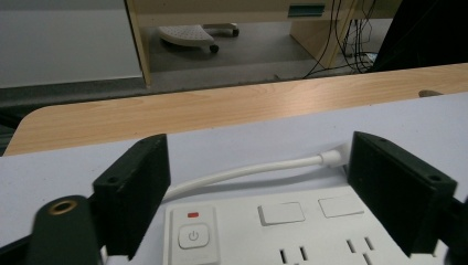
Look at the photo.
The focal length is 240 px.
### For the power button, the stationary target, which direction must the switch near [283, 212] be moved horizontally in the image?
Left.

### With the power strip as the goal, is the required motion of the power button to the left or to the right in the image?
Right.

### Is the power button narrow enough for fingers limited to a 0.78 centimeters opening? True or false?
False.

